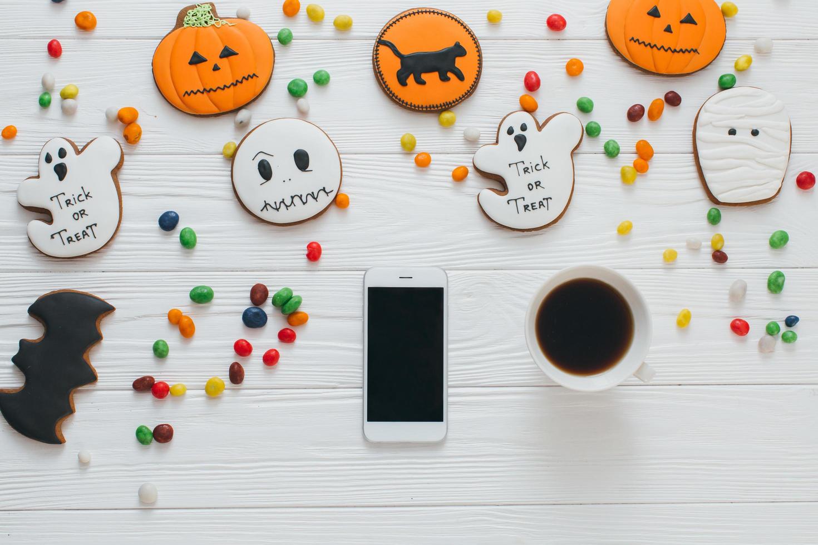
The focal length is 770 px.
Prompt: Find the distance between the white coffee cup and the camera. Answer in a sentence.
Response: From where the picture was taken, the white coffee cup is about 22.3 inches away.

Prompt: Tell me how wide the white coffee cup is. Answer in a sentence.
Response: The white coffee cup is approximately 3.5 inches in width.

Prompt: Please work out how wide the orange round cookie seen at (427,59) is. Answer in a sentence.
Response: The breadth of the orange round cookie seen at (427,59) is about 3.4 inches.

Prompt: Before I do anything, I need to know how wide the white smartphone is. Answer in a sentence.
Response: The white smartphone has a width of 2.5 inches.

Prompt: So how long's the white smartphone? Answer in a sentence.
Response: The physical length of the white smartphone comes to roughly 5.3 inches.

